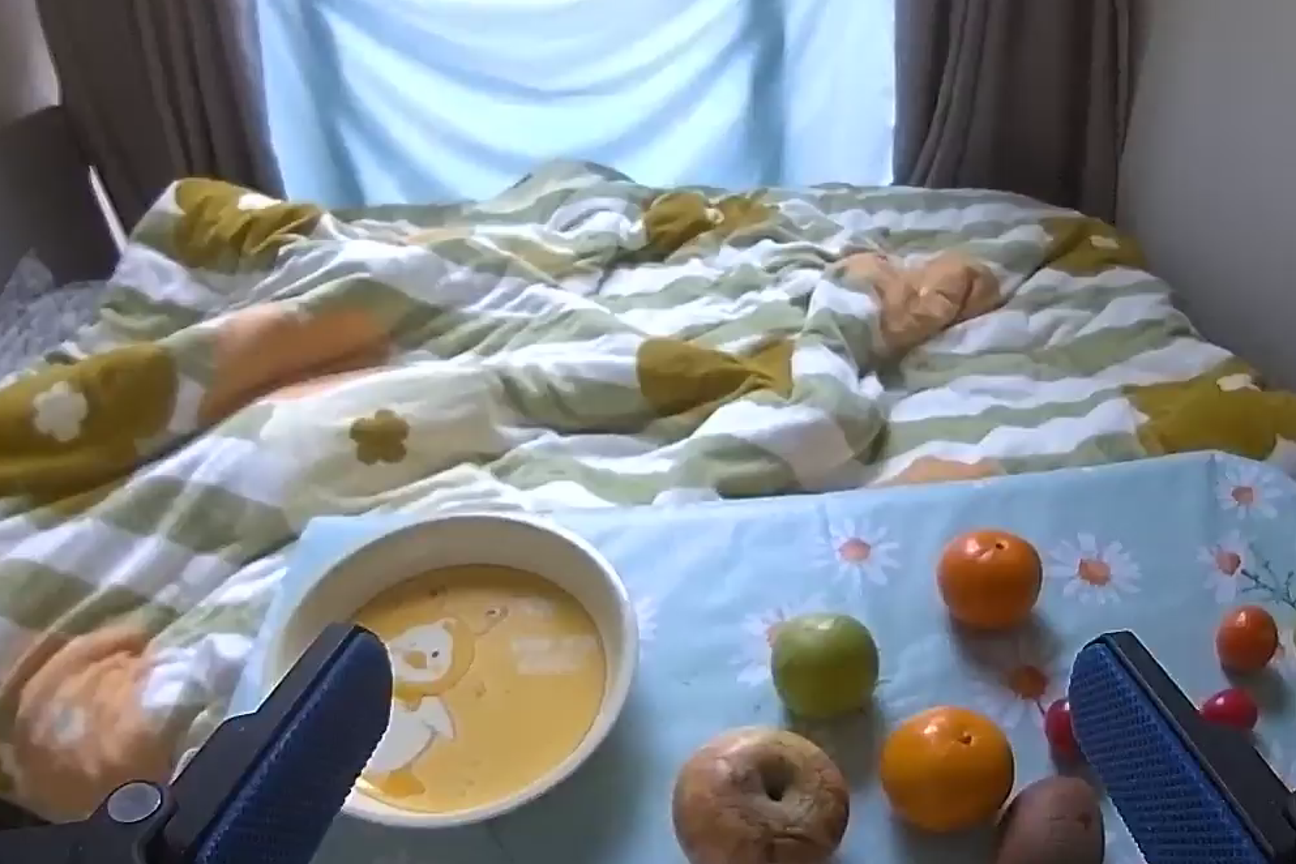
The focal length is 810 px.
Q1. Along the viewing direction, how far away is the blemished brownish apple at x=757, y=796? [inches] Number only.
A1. 11.1

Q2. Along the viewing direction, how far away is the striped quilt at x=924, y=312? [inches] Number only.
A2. 40.0

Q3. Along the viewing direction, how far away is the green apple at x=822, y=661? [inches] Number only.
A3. 14.0

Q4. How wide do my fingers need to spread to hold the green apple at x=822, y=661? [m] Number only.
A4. 0.051

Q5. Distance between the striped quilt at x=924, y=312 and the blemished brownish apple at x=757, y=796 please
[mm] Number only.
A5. 816

